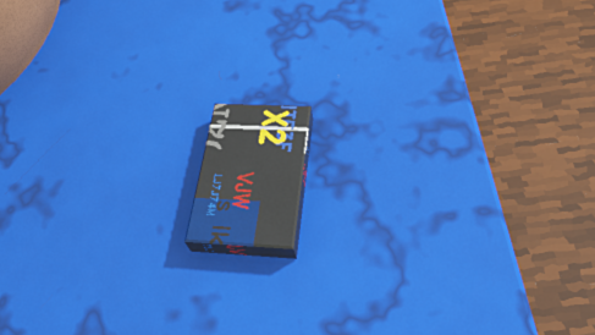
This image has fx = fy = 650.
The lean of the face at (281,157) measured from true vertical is 90°.
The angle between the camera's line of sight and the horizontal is 60°.
